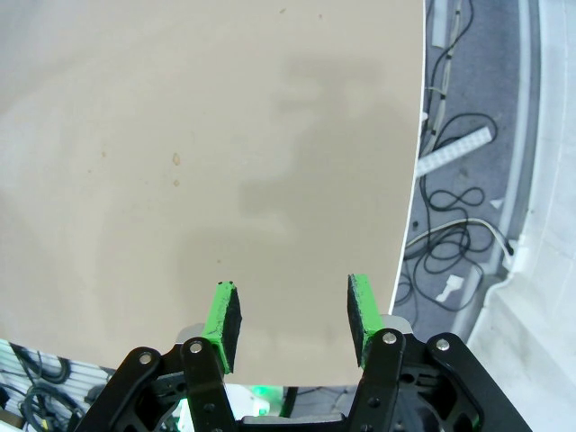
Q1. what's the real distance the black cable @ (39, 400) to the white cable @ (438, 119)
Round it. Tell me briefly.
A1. Just about 158 cm.

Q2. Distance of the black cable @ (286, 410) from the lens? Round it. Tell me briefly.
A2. Roughly 58 cm from the viewpoint.

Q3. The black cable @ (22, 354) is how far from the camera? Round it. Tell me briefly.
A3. That's 53 cm.

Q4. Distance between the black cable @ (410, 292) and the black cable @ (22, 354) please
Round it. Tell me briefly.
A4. 144 cm or so.

